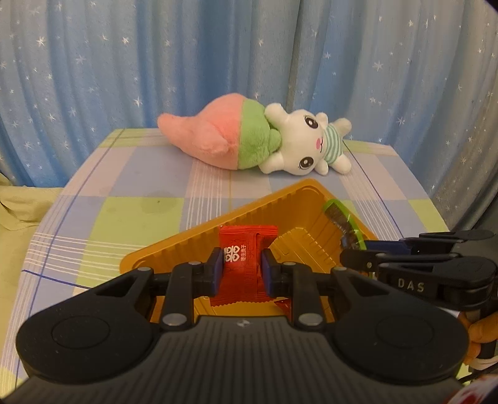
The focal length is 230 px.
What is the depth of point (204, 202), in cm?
37.7
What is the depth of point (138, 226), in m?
0.33
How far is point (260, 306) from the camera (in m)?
0.25
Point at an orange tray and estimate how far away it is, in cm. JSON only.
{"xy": [308, 239], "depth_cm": 32.4}
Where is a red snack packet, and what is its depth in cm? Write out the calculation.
Position in the image: (242, 244)
Endpoints: (241, 301), (247, 225)
Size in the image = √((247 − 241)² + (301 − 225)²) = 76 px
Physical size ≈ 5.3 cm
Distance from the camera = focal length × physical size / size in the image = 230 × 5.3 / 76 = 16.0 cm
